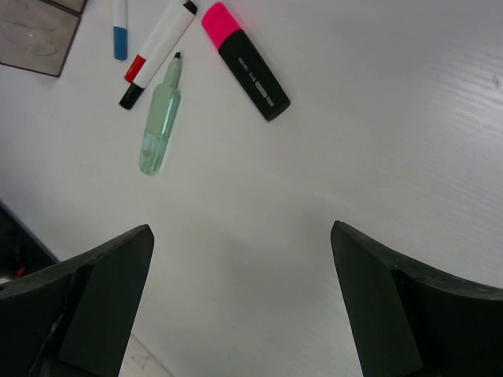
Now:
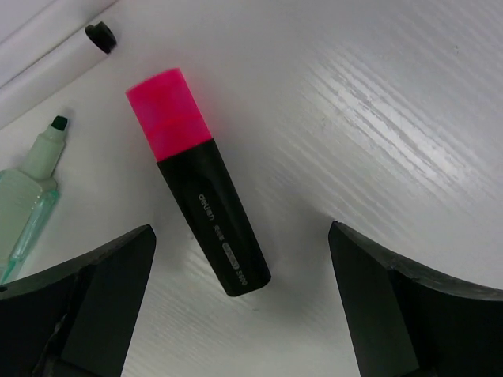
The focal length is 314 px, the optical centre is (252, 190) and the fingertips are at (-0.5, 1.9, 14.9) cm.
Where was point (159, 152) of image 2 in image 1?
[217, 44]
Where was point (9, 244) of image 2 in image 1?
[160, 124]
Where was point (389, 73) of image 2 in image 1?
out of view
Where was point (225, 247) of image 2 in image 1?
[257, 85]
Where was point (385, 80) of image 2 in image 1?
out of view
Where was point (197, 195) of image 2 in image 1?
[237, 59]
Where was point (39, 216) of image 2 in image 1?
[172, 108]
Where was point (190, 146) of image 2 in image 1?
[229, 34]
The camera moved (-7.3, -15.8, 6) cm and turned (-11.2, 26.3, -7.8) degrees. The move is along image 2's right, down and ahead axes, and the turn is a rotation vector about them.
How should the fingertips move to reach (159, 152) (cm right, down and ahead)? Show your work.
Same point in image 1: (217, 44)
Lens distortion: small
Without the rotation = (217, 44) rotated by (11.2, -26.3, 7.8) degrees = (67, -92)
Parallax in y = -92 - 152 = -244 px
Pixels from centre = -92 - 190 = -282 px
Depth = (focal length * move down - pixels from centre * move ahead) / parallax = (314 * (-15.8) - (-282) * 6) / (-244) = (-4961.2 - (-1692)) / (-244) = -3269.2 / (-244) = 13.4 cm
Right of the camera = (x - centre x) * depth / focal length = (159 - 252) * 13.4 / 314 = -4.0 cm
Down from the camera = (y - centre y) * depth / focal length = (152 - 190) * 13.4 / 314 = -1.6 cm
From the fingertips = (right, down, depth) - fingertips = (-4.0, -1.6, 13.4) - (-0.5, 1.9, 14.9) = (-3.5, -3.5, -1.5) cm
Between the fingers? no
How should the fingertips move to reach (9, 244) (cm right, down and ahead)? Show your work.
Same point in image 1: (160, 124)
Lens distortion: small
Without the rotation = (160, 124) rotated by (11.2, -26.3, 7.8) degrees = (-34, -7)
Parallax in y = -7 - 244 = -251 px
Pixels from centre = -7 - 190 = -197 px
Depth = (focal length * move down - pixels from centre * move ahead) / parallax = (314 * (-15.8) - (-197) * 6) / (-251) = (-4961.2 - (-1182)) / (-251) = -3779.2 / (-251) = 15.1 cm
Right of the camera ~ -11.9 cm
Down from the camera ~ 2.6 cm
From the fingertips = (right, down, depth) - fingertips = (-11.9, 2.6, 15.1) - (-0.5, 1.9, 14.9) = (-11.4, 0.7, 0.2) cm
Between the fingers? no
